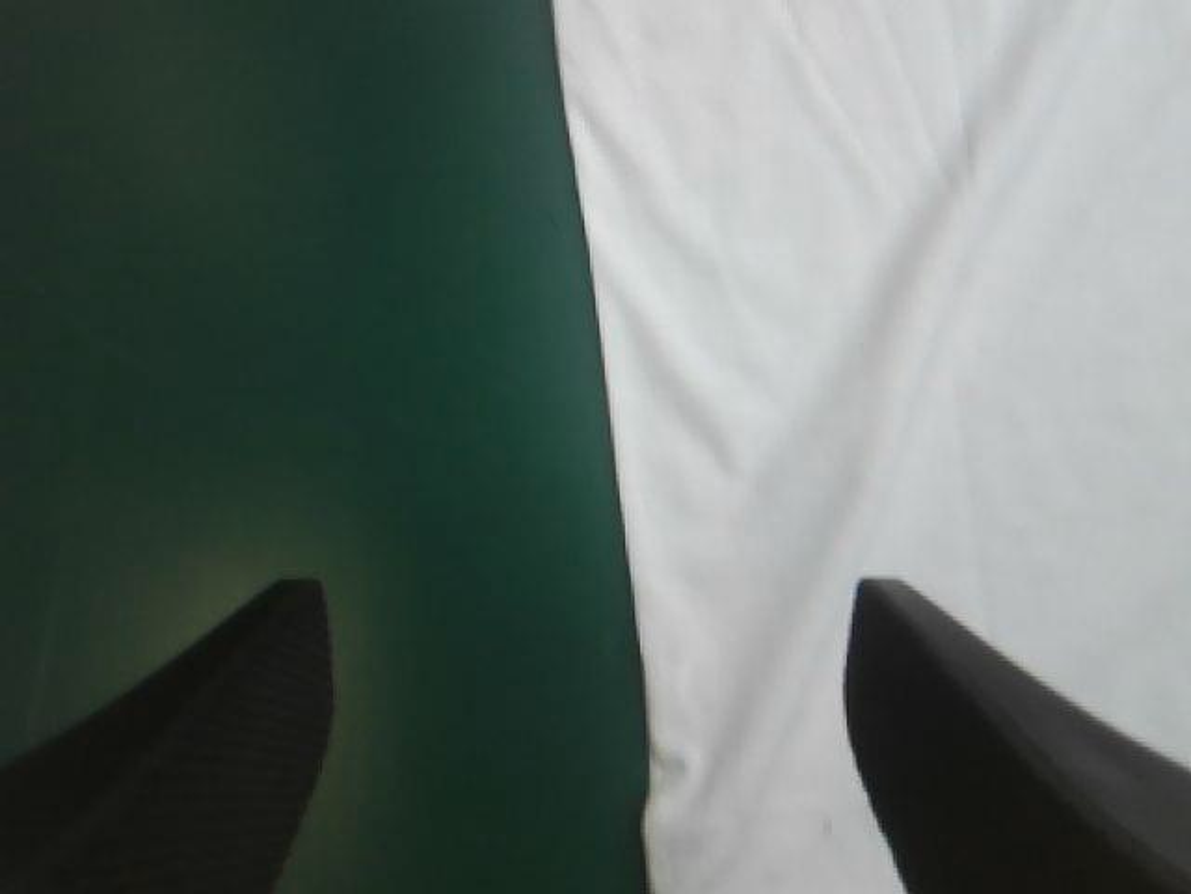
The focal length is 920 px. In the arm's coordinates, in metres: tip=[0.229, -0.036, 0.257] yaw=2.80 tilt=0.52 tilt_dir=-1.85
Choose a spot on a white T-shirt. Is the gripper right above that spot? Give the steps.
White T-shirt: pixel (875, 280)
Going straight down, the gripper lands at: (615, 586)
Error right in the image: about 0.090 m
Error up in the image: about 0.098 m
Image right, in the arm's axes = (cos(yaw), sin(yaw)) = (cos(2.80), sin(2.80)) = (-0.942, 0.335)
Image up, in the arm's axes = (-sin(yaw), cos(yaw)) = (-0.335, -0.942)
Move = error right * image right + error up * image up = 0.090 * (-0.942, 0.335) + 0.098 * (-0.335, -0.942) = (-0.118, -0.062) m
Goal = tip + move = (0.229, -0.036) + (-0.118, -0.062) = (0.111, -0.098) m
Distance to move = sqrt((-0.118)^2 + (-0.062)^2) = 0.133 m
Lined up (within 0.02 m)? 0.133 >= 0.02, so no
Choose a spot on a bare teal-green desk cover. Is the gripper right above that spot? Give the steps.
Bare teal-green desk cover: pixel (281, 280)
Going straight down, the gripper lands at: (615, 586)
Error right in the image: about -0.110 m
Error up in the image: about 0.107 m
Image right, in the arm's axes = (cos(yaw), sin(yaw)) = (cos(2.80), sin(2.80)) = (-0.942, 0.335)
Image up, in the arm's axes = (-sin(yaw), cos(yaw)) = (-0.335, -0.942)
Move = error right * image right + error up * image up = -0.110 * (-0.942, 0.335) + 0.107 * (-0.335, -0.942) = (0.068, -0.138) m
Goal = tip + move = (0.229, -0.036) + (0.068, -0.138) = (0.297, -0.174) m
Distance to move = sqrt(0.068^2 + (-0.138)^2) = 0.154 m
Lined up (within 0.02 m)? 0.154 >= 0.02, so no
